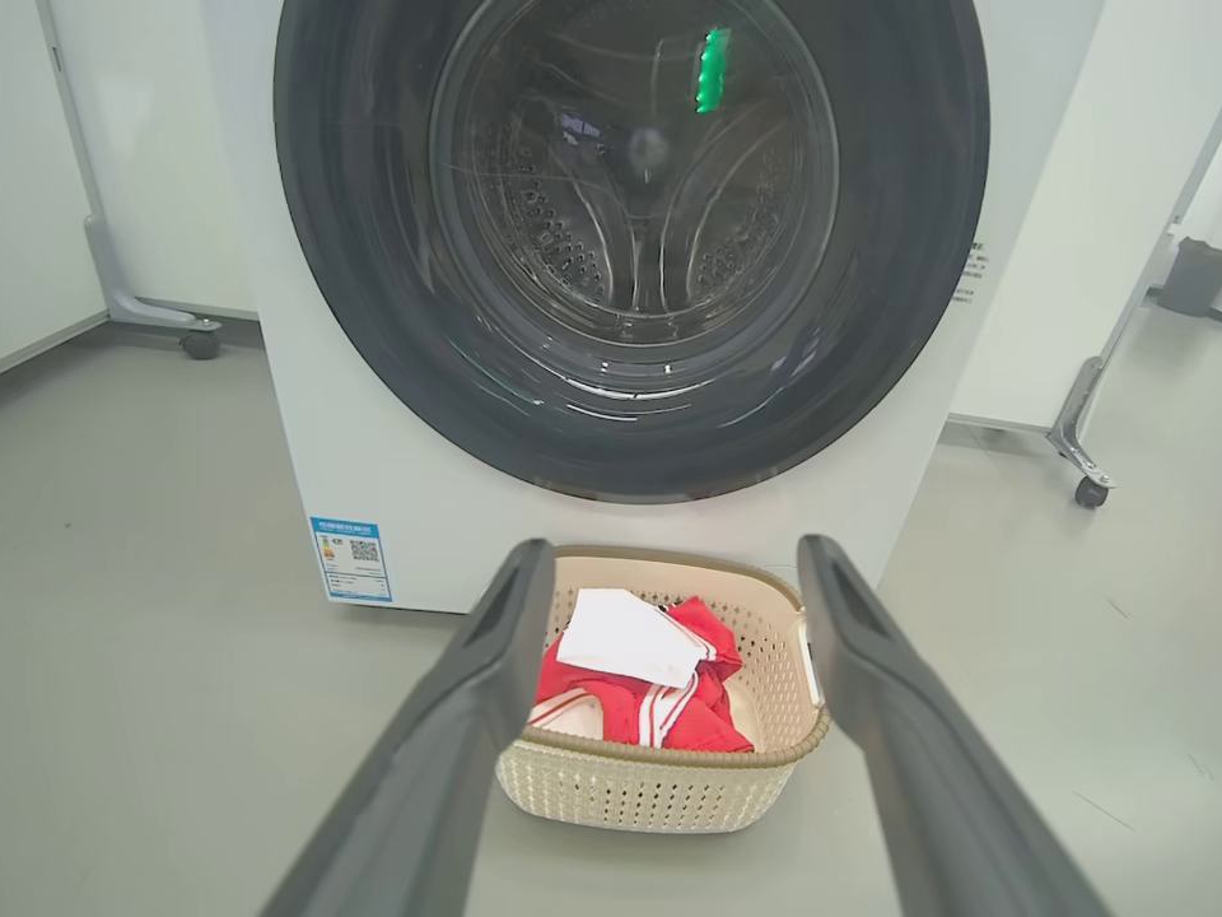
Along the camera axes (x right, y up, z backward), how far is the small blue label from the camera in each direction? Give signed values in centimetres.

[-31.9, -4.9, -60.9]

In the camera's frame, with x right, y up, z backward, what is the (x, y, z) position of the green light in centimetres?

[3.1, 30.3, -43.1]

